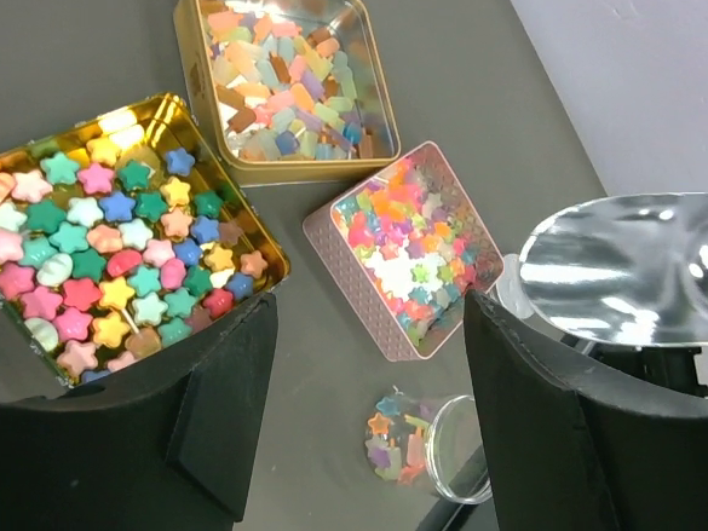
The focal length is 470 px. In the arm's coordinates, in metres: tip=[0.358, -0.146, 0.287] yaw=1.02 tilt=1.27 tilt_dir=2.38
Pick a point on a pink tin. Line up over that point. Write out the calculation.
Pink tin: at (403, 241)
Going straight down, the gripper lands at: (185, 361)
Error right in the image ≈ 0.210 m
Error up in the image ≈ 0.137 m
Image right, in the arm's axes = (cos(yaw), sin(yaw)) = (cos(1.02), sin(1.02)) = (0.523, 0.852)
Image up, in the arm's axes = (-sin(yaw), cos(yaw)) = (-0.852, 0.523)
Move = error right * image right + error up * image up = 0.210 * (0.523, 0.852) + 0.137 * (-0.852, 0.523) = (-0.007, 0.251) m
Goal = tip + move = (0.358, -0.146) + (-0.007, 0.251) = (0.351, 0.105) m
Distance to move = sqrt((-0.007)^2 + 0.251^2) = 0.251 m
Lined up to begin with (within 0.02 m)? 0.251 >= 0.02, so no
